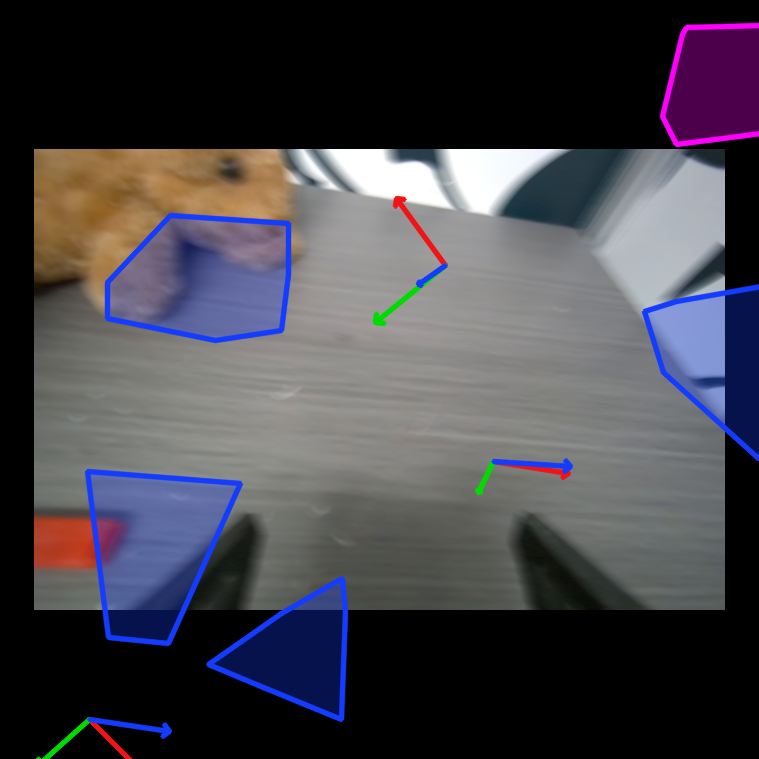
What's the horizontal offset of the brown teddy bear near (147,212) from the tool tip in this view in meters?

0.178 m to the left

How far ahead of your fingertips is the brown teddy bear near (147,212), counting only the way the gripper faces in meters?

0.156 m

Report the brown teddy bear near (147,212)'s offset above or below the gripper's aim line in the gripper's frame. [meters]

0.097 m up

